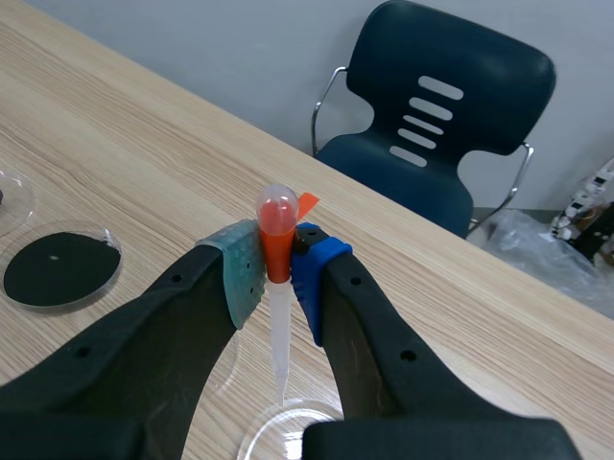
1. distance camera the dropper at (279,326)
5.0 inches
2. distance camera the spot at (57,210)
13.9 inches
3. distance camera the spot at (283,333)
5.1 inches
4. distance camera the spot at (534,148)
55.5 inches
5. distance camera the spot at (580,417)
12.3 inches
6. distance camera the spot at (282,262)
4.2 inches
